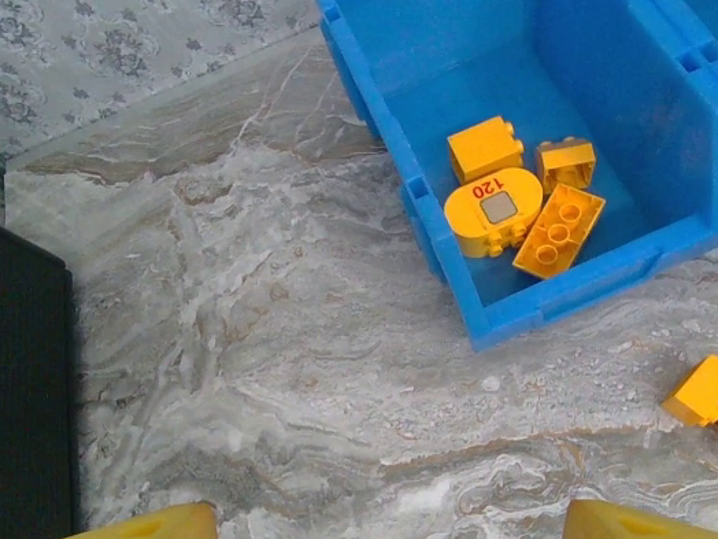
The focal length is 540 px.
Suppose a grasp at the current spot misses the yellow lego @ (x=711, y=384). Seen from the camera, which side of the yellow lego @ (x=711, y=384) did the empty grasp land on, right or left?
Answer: left
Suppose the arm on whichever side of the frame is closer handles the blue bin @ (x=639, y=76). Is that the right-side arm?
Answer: yes
